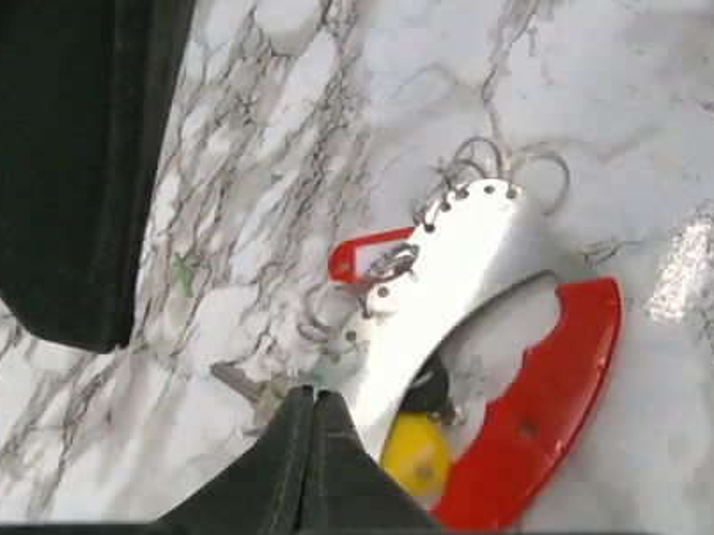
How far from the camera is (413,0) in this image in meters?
0.342

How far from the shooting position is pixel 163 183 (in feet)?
1.172

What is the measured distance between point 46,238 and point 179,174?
275 millimetres

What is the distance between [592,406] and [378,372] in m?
0.074

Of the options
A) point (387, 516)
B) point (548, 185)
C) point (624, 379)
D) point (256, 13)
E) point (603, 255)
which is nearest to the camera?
point (387, 516)

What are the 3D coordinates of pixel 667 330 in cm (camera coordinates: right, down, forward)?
(10.2, 2.1, 22.7)

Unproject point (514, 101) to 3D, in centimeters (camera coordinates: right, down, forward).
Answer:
(6.5, -6.8, 29.2)

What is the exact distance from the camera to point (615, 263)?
244 mm

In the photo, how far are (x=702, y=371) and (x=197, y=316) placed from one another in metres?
0.203

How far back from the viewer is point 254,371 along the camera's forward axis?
0.934 feet

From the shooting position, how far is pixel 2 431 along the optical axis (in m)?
0.328

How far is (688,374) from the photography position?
0.715ft

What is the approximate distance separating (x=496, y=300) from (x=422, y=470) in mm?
68

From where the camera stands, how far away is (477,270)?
252mm

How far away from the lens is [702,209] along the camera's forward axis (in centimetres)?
24.0

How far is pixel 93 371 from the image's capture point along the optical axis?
0.322 m

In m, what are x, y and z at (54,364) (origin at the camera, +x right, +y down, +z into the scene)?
(-0.148, 0.047, 0.334)

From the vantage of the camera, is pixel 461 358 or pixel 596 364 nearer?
pixel 596 364

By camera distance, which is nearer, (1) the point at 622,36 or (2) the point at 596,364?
(2) the point at 596,364

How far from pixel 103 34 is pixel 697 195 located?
0.220 metres

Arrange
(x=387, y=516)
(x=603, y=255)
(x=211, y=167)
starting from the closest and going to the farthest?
(x=387, y=516)
(x=603, y=255)
(x=211, y=167)

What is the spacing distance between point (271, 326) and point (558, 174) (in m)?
0.130

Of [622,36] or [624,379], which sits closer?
[624,379]
